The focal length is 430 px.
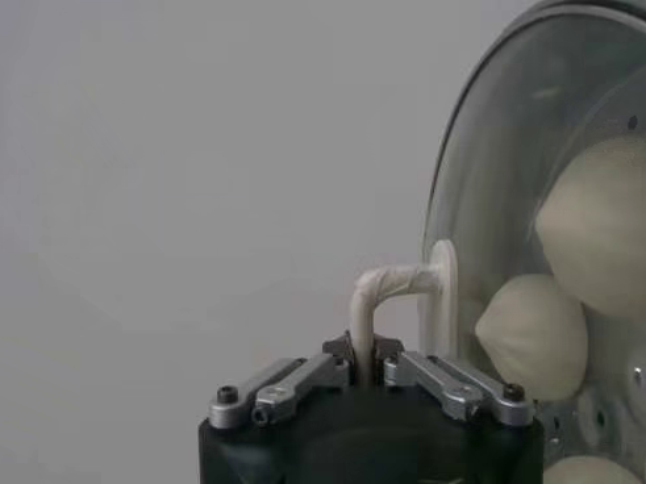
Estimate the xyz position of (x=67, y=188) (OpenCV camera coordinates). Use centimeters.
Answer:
(-29.0, -6.0, 49.7)

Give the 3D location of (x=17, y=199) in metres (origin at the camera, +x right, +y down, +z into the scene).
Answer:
(-0.344, -0.048, 0.494)

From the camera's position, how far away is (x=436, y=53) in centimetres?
50.9

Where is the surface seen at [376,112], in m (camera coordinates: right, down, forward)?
(0.063, -0.151, 0.504)

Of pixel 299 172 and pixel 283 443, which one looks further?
pixel 299 172

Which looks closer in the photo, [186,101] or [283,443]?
[283,443]

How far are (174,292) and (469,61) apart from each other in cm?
43.9

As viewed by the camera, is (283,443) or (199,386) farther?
(199,386)

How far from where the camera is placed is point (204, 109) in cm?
50.3

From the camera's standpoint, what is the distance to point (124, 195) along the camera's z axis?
0.498 meters

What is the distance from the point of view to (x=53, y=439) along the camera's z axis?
1.620 feet

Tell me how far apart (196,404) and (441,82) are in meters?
0.470

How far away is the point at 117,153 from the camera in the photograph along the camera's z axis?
0.499 m

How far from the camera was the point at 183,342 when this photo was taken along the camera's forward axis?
0.497 meters

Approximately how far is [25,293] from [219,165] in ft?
0.857

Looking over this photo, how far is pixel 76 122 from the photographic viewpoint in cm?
49.9

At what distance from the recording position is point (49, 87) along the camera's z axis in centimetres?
49.9

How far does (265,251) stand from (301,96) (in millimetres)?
185

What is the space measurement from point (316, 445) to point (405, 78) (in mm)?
463

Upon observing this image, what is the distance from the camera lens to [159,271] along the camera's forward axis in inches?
19.58

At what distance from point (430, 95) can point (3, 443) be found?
629mm
